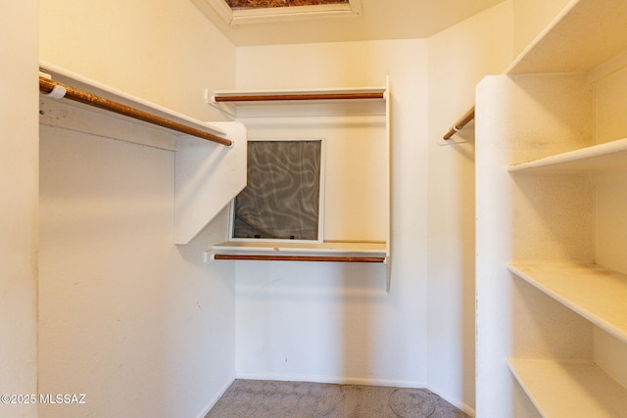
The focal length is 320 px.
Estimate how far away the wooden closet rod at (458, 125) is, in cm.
145.7
